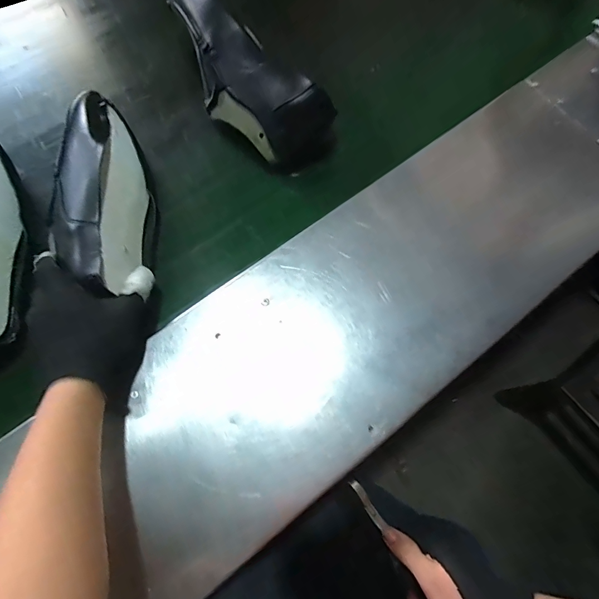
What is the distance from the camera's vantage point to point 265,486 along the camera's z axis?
0.339 metres

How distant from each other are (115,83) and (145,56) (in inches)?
2.40

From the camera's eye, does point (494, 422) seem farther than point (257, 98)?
Yes

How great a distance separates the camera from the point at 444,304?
1.394ft

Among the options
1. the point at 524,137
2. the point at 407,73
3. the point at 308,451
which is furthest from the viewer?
the point at 407,73

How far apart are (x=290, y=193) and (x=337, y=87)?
1067mm

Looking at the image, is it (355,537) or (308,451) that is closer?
(308,451)

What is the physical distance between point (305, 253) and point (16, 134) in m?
0.413

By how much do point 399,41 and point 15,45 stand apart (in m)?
1.033

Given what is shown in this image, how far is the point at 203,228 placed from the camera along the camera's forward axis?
0.473 meters

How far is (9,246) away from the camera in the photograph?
1.345 ft

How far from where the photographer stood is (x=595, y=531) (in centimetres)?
101.3

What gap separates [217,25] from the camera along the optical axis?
474 millimetres

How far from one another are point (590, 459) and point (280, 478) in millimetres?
1087

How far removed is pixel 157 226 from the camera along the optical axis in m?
0.450

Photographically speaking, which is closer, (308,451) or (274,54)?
(308,451)

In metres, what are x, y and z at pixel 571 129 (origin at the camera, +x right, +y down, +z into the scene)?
(0.339, -0.211, 0.500)

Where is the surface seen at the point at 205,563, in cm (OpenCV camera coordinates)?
(-8.1, 22.6, 31.3)

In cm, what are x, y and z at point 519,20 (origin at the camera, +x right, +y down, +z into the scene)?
(47.6, -60.3, 87.3)

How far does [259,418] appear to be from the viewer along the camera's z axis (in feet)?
1.181

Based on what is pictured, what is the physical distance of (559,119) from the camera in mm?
508

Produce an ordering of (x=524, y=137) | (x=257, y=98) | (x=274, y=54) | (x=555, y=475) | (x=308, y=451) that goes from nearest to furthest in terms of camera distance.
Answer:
(x=308, y=451)
(x=257, y=98)
(x=524, y=137)
(x=555, y=475)
(x=274, y=54)

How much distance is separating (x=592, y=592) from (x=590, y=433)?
40.4 cm
